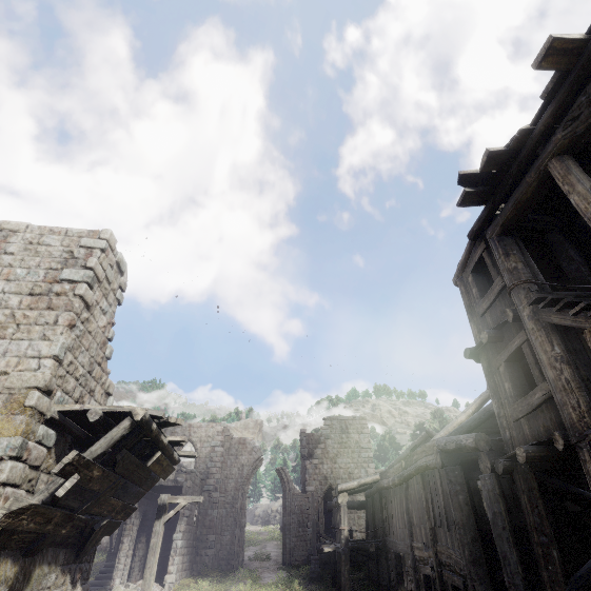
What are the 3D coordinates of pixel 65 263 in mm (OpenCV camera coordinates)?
(-6043, -816, 9271)

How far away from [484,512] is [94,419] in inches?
405

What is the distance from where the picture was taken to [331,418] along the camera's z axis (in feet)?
103

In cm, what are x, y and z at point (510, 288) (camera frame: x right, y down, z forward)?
(491, -16, 745)

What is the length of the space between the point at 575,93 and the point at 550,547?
8.69 m

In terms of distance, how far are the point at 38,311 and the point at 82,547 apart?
6.27 meters

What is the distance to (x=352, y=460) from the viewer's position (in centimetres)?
2913

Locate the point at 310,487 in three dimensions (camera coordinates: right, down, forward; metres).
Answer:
(1.30, 16.09, 27.75)

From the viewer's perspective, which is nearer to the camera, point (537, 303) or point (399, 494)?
point (537, 303)

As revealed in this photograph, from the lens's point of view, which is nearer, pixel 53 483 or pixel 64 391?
pixel 53 483

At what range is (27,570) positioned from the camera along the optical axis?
7.12m

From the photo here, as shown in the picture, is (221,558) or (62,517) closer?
(62,517)

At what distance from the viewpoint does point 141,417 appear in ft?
25.2

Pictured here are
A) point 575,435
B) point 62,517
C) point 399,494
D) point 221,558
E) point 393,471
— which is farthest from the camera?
point 221,558

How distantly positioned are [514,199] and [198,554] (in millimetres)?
29711

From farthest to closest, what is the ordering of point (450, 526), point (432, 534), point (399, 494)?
point (399, 494) > point (432, 534) > point (450, 526)

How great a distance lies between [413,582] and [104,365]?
1309 cm

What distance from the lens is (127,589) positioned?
18482mm

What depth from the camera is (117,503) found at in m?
9.46

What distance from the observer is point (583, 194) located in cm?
574

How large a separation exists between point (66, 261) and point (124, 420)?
4630mm

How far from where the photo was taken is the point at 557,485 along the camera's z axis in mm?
6964

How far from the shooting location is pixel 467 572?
8.13 m
